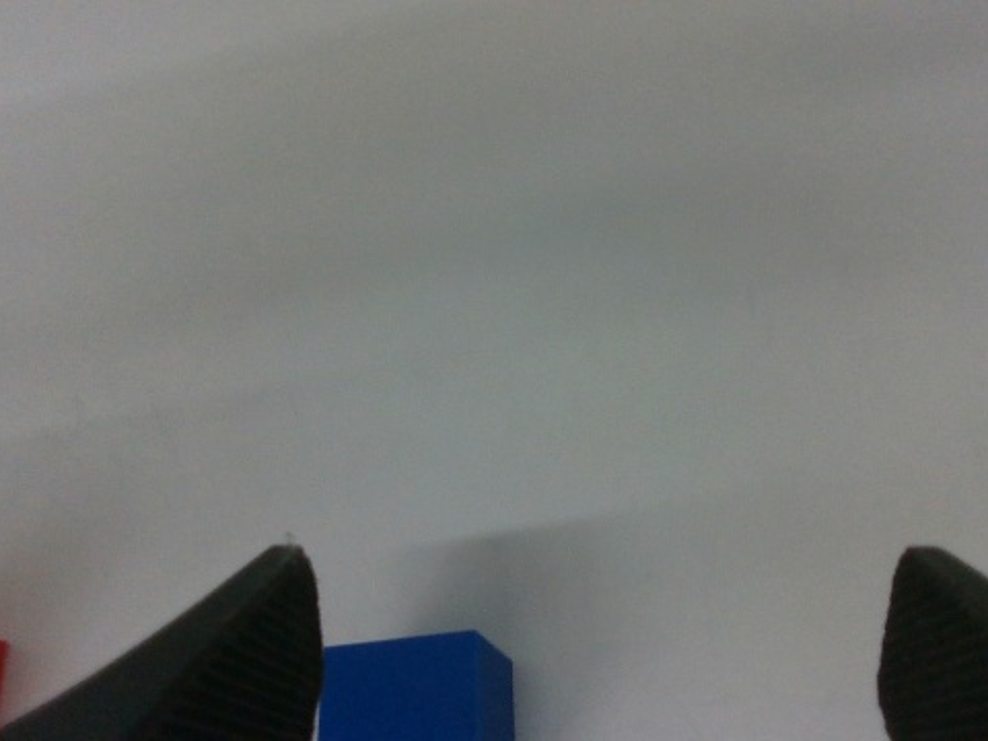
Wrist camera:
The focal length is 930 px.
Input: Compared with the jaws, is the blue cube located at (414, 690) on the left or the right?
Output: Left
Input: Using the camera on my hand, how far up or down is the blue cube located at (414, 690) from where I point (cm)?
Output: 11.9 cm down
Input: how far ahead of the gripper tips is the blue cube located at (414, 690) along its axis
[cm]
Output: About 13.5 cm
